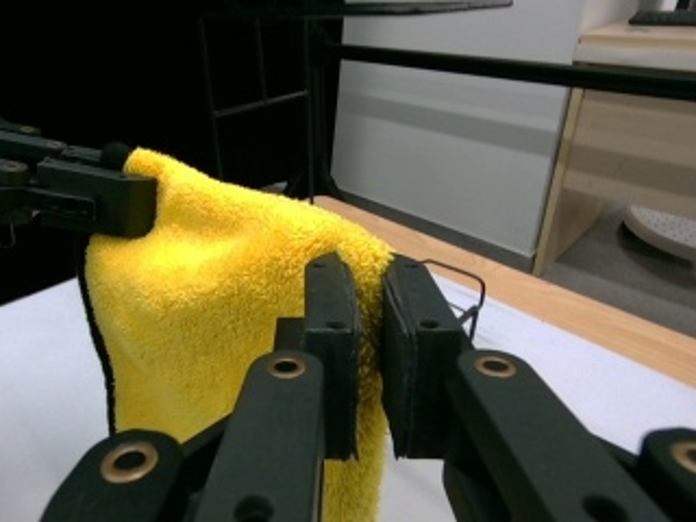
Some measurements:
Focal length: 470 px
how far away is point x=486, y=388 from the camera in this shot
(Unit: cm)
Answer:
6.6
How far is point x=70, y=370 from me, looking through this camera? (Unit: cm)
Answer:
39.0
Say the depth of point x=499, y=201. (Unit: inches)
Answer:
61.1
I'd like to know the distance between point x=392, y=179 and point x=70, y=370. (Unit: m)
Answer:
1.524
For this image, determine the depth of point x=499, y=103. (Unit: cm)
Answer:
142.4
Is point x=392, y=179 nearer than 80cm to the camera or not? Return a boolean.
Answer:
False
